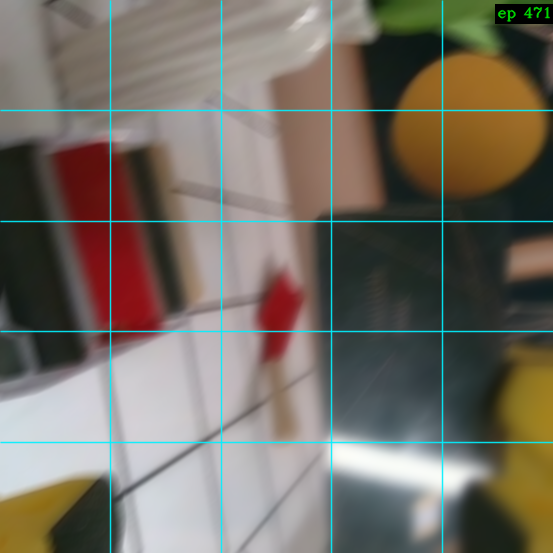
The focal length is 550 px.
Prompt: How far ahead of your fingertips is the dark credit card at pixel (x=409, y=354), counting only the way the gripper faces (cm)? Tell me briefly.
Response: About 3.7 cm along the axis.

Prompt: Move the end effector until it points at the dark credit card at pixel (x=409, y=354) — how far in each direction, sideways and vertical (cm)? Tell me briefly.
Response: Adjust 2.7 cm right and 0.7 cm up.

